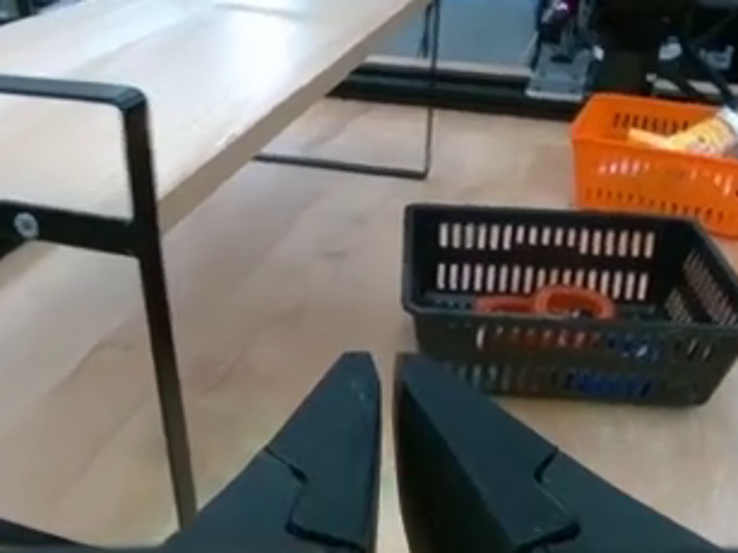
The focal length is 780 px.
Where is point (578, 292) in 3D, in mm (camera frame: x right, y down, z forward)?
(108, 8, 416)

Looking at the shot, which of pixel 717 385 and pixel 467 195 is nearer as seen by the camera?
pixel 717 385

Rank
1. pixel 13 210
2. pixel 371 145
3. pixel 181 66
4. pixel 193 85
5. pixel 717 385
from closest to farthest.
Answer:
pixel 13 210
pixel 193 85
pixel 181 66
pixel 717 385
pixel 371 145

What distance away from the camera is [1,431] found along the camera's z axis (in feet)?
1.117

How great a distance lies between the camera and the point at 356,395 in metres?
0.090

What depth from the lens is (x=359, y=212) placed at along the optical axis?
546 mm

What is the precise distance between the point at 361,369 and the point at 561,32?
77.2 cm

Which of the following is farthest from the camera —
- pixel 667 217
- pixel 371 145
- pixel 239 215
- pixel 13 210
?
pixel 371 145

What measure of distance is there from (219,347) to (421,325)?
0.118 m

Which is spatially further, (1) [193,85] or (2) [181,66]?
(2) [181,66]

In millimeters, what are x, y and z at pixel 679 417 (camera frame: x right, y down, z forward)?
(140, 63, 368)

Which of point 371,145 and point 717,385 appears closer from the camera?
point 717,385

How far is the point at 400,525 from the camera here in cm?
30.7

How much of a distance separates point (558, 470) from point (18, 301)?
0.423m

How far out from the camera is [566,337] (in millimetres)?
343

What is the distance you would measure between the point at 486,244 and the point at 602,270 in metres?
0.064

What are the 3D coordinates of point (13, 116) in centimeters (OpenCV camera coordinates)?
(-12.8, -5.7, 26.8)

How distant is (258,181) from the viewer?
593 millimetres

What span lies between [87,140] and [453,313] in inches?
6.57

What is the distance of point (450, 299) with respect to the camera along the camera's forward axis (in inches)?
17.30

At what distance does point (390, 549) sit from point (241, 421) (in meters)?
0.095

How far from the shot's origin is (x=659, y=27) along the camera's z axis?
682 mm

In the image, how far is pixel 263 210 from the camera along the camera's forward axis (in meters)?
0.546
